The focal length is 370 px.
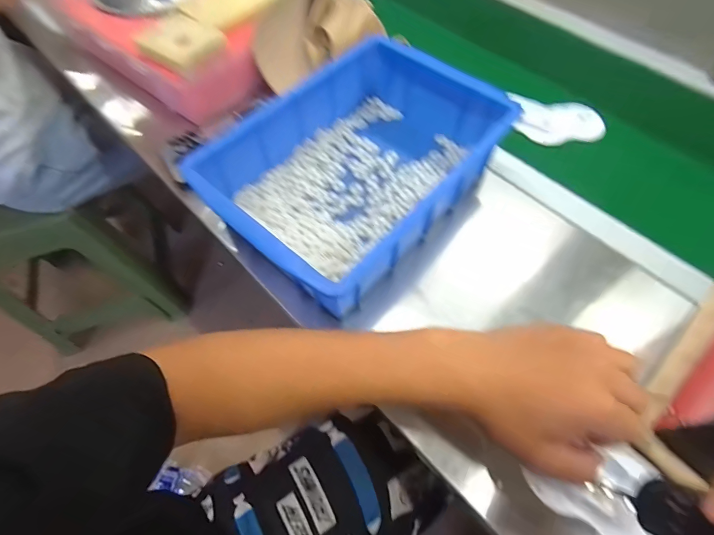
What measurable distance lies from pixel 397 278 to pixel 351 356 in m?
0.157

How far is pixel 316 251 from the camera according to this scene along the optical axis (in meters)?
0.379

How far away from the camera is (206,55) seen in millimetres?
444

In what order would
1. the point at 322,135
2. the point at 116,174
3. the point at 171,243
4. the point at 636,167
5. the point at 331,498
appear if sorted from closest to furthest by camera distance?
1. the point at 331,498
2. the point at 322,135
3. the point at 636,167
4. the point at 116,174
5. the point at 171,243

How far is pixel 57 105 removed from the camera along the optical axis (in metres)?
0.649

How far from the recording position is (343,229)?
1.322ft

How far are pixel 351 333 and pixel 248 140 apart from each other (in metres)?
0.228

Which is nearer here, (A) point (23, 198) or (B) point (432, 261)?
(B) point (432, 261)

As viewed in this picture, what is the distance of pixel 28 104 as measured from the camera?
0.617m

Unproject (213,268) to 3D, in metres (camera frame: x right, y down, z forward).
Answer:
(-0.491, 0.004, 1.268)

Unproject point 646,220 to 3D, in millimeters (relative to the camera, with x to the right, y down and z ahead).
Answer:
(385, -63, 493)

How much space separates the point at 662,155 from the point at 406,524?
0.566m

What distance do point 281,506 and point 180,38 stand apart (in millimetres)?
555

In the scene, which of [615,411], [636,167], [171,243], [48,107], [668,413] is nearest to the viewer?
[615,411]

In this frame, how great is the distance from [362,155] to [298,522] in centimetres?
41.4

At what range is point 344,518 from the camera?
394 mm

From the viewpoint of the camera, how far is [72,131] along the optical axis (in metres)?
0.689

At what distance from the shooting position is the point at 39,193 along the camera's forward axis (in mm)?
702

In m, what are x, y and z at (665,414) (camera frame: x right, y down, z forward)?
(0.253, 0.121, 0.305)

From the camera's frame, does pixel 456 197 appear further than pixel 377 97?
No

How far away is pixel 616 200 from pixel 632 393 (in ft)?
1.244

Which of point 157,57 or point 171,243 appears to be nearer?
point 157,57

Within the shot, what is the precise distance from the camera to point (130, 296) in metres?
1.039
